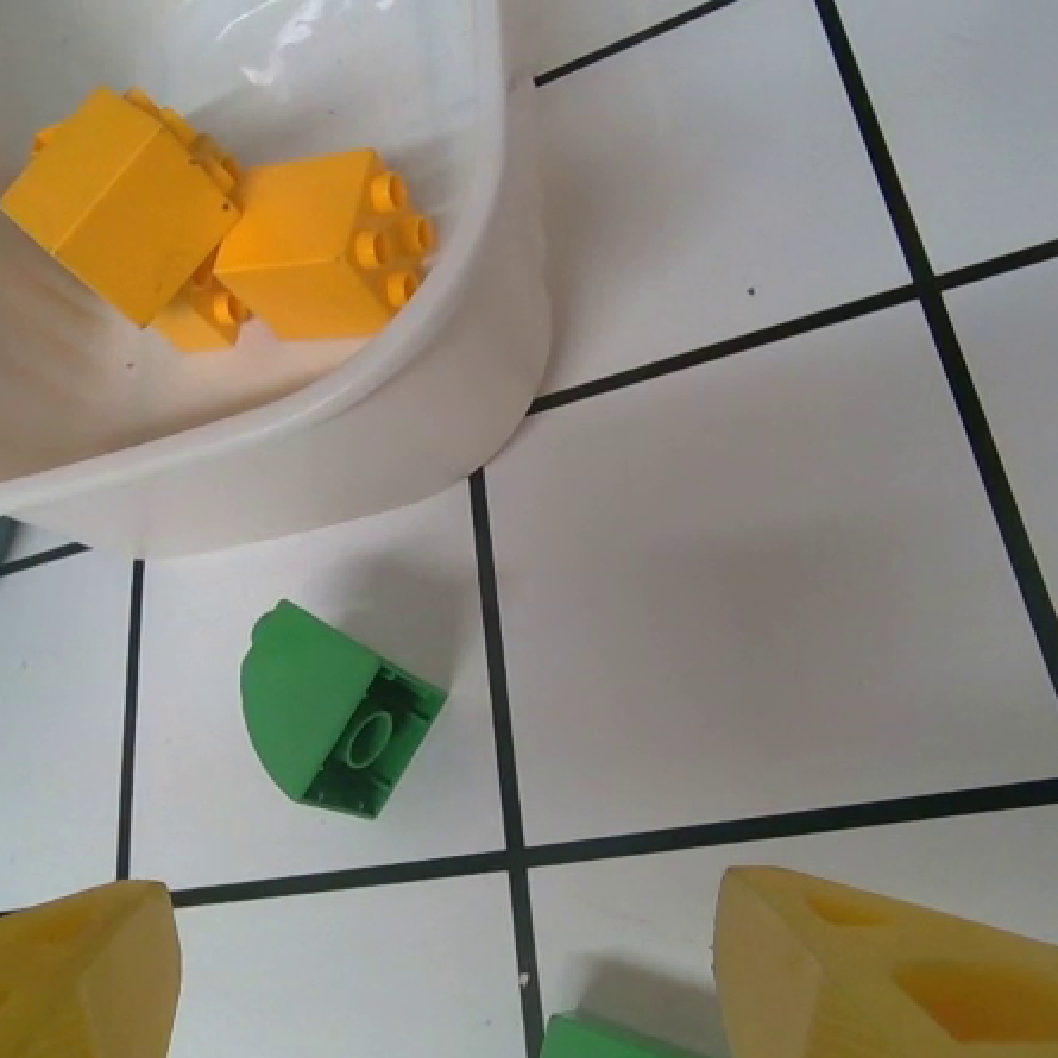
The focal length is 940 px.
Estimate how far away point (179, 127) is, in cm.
21.4
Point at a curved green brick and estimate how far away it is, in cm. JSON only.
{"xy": [343, 716], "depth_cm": 17.7}
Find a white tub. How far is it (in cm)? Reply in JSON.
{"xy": [445, 405], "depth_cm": 18.5}
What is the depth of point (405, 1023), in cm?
18.4
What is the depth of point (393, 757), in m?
0.200
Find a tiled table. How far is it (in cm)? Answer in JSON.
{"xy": [754, 595], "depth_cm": 18.2}
